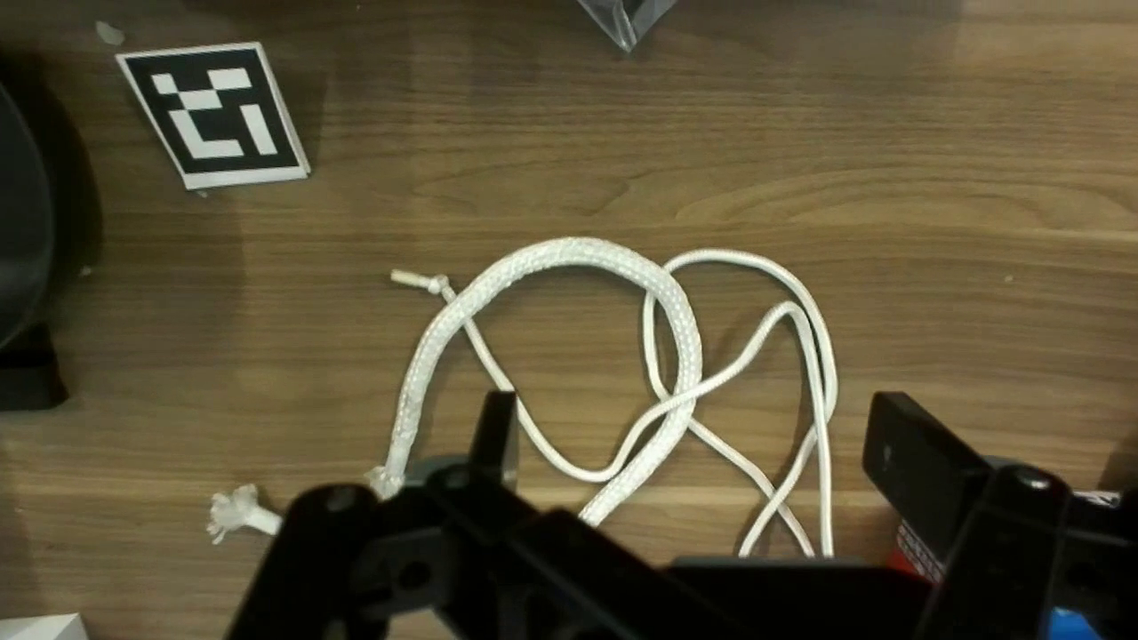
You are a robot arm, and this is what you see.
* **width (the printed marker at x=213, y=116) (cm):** 6.5
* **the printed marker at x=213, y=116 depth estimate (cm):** 31.4
